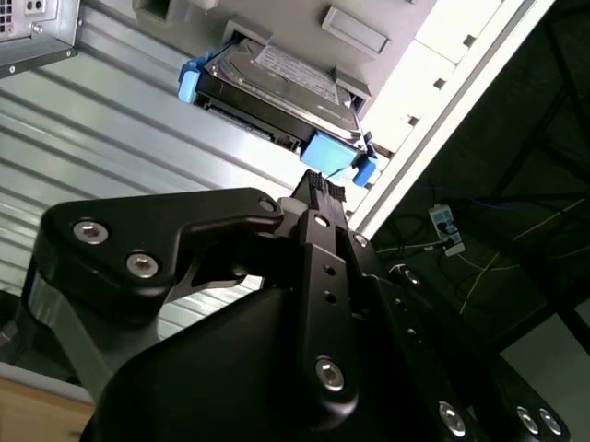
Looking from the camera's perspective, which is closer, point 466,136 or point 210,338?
point 210,338

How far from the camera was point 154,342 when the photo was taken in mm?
70

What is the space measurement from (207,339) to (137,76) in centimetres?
33.9

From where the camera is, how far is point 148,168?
1.284 feet

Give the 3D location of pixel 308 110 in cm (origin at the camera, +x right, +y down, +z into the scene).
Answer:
(0.8, -6.1, 20.4)

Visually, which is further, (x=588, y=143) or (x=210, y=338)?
(x=588, y=143)

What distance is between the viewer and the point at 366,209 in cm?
40.6

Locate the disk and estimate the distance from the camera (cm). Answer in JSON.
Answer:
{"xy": [277, 87], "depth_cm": 20.8}

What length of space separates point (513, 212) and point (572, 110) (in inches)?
14.61

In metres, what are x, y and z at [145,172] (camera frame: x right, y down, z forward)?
(-0.161, -0.051, 0.394)

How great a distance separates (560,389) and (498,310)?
346 mm

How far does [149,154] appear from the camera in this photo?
38.2 centimetres

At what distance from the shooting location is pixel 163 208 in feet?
0.292

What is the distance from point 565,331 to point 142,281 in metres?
1.835

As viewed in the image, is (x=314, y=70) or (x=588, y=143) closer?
(x=314, y=70)

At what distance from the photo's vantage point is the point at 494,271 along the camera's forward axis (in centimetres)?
145.4

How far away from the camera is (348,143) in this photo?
203 mm

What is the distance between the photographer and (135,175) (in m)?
0.396
